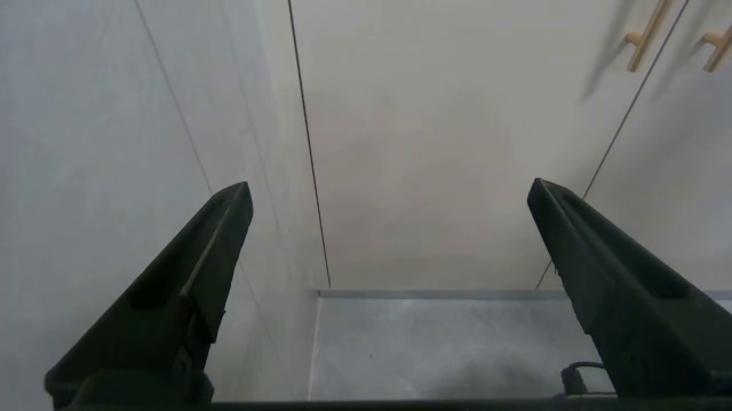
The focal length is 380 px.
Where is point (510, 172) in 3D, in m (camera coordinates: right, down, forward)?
(0.199, -0.052, 0.516)

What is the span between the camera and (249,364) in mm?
358

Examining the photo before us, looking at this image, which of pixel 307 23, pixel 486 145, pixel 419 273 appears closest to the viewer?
pixel 307 23

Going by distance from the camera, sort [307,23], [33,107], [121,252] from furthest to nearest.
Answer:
[307,23]
[121,252]
[33,107]

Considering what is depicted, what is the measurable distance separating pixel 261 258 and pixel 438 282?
0.419 m

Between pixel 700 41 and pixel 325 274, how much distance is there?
1.950 feet

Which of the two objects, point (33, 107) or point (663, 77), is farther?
point (663, 77)

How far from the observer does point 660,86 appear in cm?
42.5

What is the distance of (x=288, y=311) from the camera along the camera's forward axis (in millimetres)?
518

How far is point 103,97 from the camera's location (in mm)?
151

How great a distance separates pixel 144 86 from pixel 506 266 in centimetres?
63.8

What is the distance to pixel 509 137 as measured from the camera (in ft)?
1.553

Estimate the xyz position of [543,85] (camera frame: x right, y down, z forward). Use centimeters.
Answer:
(20.1, -14.2, 42.2)

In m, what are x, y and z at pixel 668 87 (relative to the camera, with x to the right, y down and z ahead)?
(0.347, -0.142, 0.426)

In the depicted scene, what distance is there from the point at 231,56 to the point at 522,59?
0.979ft

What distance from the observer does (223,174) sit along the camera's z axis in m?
0.273

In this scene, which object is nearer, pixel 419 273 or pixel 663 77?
pixel 663 77

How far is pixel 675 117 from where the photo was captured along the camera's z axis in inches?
17.94

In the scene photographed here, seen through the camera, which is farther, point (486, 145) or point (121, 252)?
point (486, 145)

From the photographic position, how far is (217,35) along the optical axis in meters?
0.252

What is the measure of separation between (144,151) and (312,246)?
448mm

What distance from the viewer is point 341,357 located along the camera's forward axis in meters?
0.742

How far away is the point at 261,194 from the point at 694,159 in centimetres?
56.8
